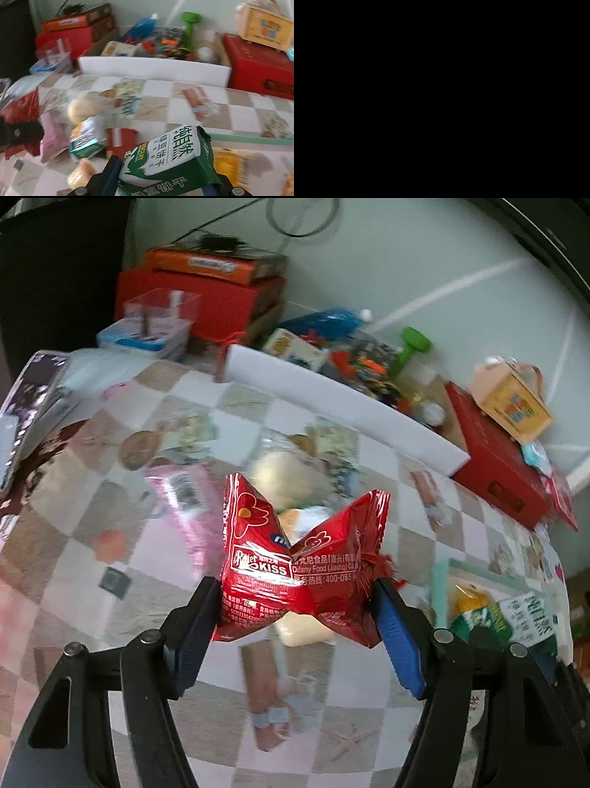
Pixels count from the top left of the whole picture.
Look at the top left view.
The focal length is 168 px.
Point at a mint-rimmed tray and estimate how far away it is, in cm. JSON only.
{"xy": [264, 139], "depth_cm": 23.6}
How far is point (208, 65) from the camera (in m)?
0.382
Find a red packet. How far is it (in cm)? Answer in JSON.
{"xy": [122, 137], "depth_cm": 24.3}
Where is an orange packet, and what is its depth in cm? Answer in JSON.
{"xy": [232, 165], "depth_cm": 18.3}
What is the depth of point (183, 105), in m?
0.330
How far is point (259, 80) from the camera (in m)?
0.414
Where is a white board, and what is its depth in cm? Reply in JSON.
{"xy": [154, 69], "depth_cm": 41.0}
